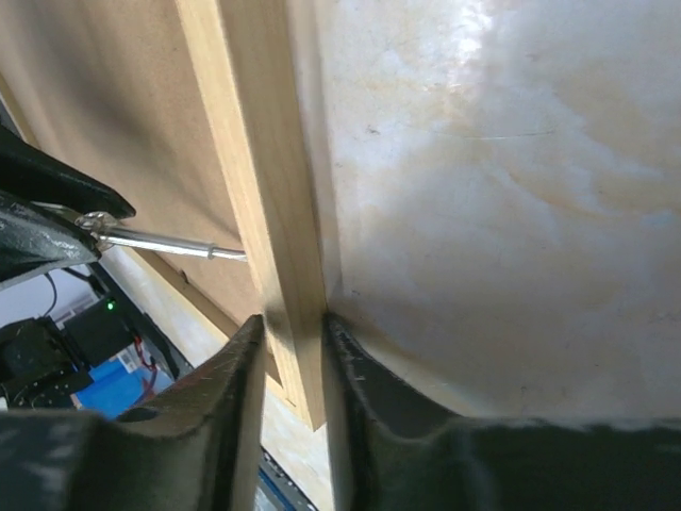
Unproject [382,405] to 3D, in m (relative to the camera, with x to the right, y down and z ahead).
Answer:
(0.007, 0.025, 0.078)

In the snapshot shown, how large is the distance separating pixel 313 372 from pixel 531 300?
0.091 metres

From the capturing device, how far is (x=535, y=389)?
96mm

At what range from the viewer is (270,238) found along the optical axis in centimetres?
11.7

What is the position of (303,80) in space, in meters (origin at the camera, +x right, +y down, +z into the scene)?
(-0.008, -0.037, 0.097)

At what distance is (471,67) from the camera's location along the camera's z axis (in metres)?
0.069

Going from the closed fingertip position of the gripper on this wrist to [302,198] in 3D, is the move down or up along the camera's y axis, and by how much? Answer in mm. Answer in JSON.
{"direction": "up", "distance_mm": 36}

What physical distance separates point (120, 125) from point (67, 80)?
6.0cm

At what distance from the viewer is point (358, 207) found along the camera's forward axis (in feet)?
0.348

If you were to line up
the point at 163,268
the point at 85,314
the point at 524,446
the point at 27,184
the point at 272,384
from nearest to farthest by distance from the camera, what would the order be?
the point at 524,446, the point at 27,184, the point at 272,384, the point at 163,268, the point at 85,314

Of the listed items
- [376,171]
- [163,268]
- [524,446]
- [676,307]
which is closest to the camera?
[524,446]

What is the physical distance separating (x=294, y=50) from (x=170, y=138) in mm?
82

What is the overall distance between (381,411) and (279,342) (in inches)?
3.20

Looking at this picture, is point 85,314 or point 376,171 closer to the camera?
point 376,171

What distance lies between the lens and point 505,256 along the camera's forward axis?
0.083 metres

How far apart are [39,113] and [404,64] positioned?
33.6 cm

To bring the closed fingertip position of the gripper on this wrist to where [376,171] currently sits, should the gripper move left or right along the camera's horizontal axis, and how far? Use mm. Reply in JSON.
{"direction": "right", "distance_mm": 22}

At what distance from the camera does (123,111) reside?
7.15 inches

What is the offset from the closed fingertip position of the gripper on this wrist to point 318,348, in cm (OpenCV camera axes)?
(0.7, 0.9, 0.3)

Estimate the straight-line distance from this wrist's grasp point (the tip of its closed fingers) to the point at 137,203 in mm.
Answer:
132

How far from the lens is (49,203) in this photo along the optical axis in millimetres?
155

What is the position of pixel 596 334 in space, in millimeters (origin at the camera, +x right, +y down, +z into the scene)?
(42, 13, 78)

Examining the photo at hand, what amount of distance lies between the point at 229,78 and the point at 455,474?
82 mm

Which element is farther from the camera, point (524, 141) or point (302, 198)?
point (302, 198)

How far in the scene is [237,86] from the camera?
92 mm

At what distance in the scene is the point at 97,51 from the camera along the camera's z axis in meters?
0.170
